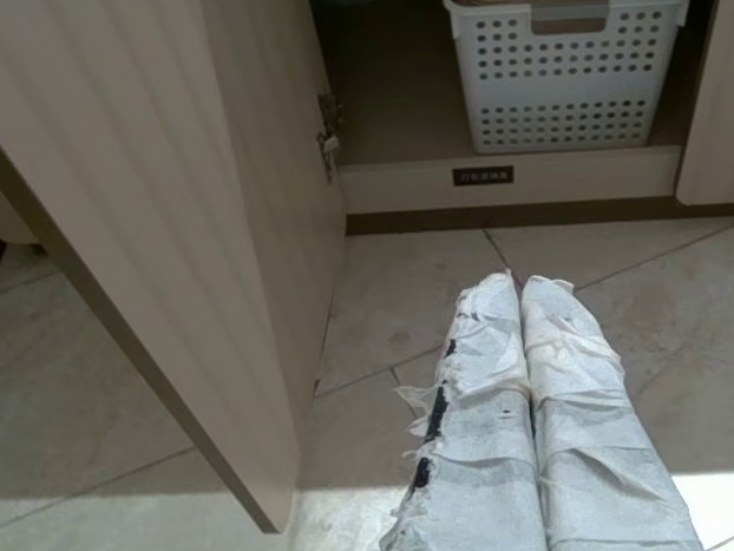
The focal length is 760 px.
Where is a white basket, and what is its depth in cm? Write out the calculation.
Position in the image: (561, 89)
Opposite edges: (461, 66), (674, 36)
Size in pixels = sqrt((674 - 461)**2 + (66 - 36)**2) = 215 px
Real size ~ 23.0 cm
Distance from the camera = focal length * real size / size in pixels = 760 * 23.0 / 215 = 81.3 cm
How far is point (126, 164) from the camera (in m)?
0.436
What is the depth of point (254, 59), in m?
0.621
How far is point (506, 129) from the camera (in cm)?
91.6
